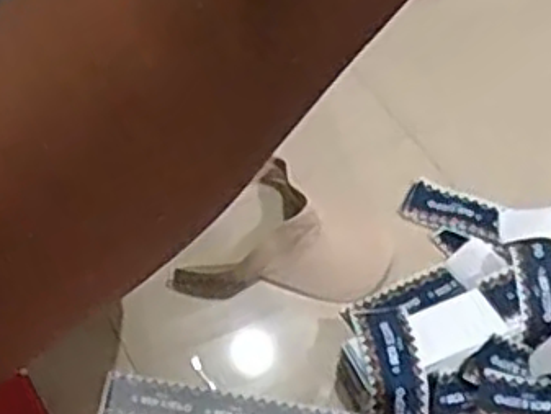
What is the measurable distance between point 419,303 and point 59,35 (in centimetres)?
111.4

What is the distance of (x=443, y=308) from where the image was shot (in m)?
1.269

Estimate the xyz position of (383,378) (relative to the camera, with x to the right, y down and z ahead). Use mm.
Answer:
(137, 223, 1216)

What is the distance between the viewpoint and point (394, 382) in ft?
3.998

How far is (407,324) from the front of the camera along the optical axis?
1.249m

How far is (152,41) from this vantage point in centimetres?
28.3

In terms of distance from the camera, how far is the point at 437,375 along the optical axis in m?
1.233

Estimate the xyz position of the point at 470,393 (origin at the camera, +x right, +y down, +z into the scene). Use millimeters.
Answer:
(249, 244, 1240)

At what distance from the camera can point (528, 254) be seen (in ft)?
4.379

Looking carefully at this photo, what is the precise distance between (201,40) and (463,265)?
1145 mm

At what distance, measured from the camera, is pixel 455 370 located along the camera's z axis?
1.240 meters

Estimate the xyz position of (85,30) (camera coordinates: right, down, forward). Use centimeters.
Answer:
(-5.8, -5.5, 27.8)

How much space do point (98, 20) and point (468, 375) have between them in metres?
1.048

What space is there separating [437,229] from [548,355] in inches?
10.78

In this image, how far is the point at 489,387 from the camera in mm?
1242

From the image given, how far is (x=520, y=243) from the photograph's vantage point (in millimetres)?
1368
